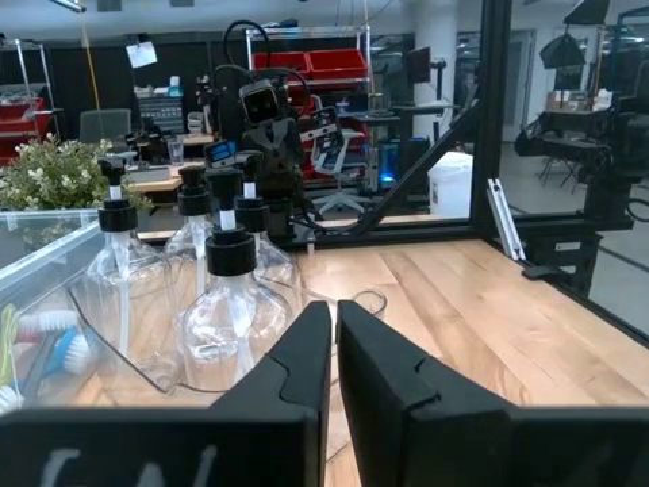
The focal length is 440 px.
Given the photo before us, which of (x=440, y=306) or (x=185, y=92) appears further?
(x=185, y=92)

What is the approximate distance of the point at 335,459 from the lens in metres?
0.321

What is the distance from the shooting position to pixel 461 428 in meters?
0.047

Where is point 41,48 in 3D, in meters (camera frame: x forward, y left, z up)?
(4.471, 3.036, 2.095)

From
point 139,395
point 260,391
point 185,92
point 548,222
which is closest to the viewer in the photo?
point 260,391

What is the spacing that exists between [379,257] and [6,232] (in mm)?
517

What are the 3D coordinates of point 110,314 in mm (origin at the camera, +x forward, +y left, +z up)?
(350, 178, -59)

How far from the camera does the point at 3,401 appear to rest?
30.7cm

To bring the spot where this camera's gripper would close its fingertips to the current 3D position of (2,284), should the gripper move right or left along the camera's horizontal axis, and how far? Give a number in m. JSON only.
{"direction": "left", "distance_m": 0.220}

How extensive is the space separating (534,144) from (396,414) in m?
1.099

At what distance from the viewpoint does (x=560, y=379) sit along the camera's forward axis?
16.08 inches

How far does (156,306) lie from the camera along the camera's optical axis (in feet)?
1.231

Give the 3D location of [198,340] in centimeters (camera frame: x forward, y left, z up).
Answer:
(26.1, 7.7, -5.9)

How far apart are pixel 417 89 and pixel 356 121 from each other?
658 millimetres

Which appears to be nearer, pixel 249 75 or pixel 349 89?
pixel 249 75

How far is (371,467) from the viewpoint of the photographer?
79 millimetres

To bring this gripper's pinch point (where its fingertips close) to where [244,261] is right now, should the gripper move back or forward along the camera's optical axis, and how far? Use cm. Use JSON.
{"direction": "forward", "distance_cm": 15.0}

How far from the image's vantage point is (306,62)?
4806 mm

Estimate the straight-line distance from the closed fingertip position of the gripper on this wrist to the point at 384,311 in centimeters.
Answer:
44.4

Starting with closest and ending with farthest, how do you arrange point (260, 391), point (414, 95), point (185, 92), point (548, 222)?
point (260, 391)
point (548, 222)
point (414, 95)
point (185, 92)

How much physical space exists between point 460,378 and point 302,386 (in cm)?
2.5

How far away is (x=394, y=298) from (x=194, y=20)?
5138 mm

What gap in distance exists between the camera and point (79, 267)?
1.243ft

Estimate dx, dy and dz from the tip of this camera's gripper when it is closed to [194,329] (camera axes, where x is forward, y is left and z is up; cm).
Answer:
(15.4, 8.3, -3.2)

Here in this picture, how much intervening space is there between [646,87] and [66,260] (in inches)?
32.13

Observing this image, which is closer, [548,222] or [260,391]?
[260,391]

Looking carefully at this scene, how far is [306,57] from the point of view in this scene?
15.783 feet
